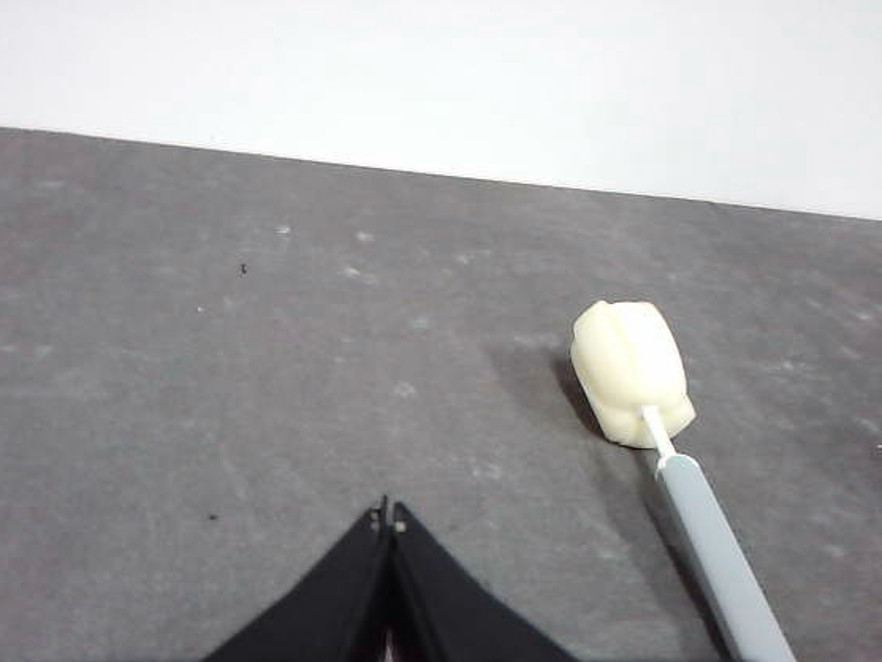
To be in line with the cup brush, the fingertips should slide 12.8 centimeters right.
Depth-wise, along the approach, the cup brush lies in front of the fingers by 14.0 centimeters.
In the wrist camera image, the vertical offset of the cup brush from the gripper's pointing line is 9.3 centimeters down.
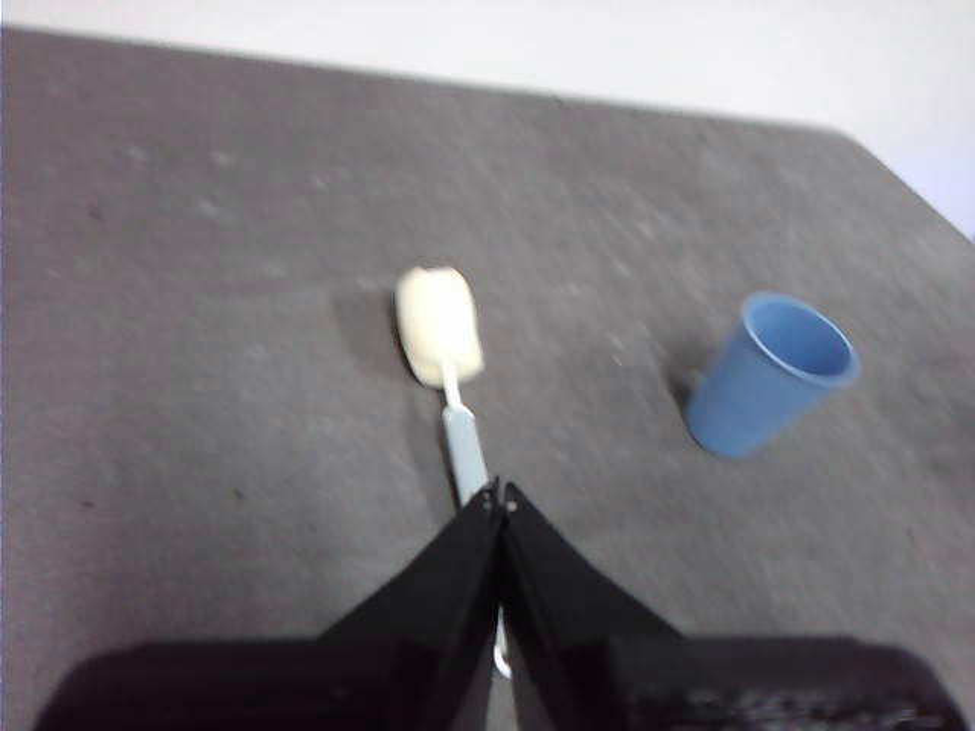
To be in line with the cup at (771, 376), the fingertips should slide 17.6 centimeters right.
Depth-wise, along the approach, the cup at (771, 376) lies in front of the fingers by 30.3 centimeters.
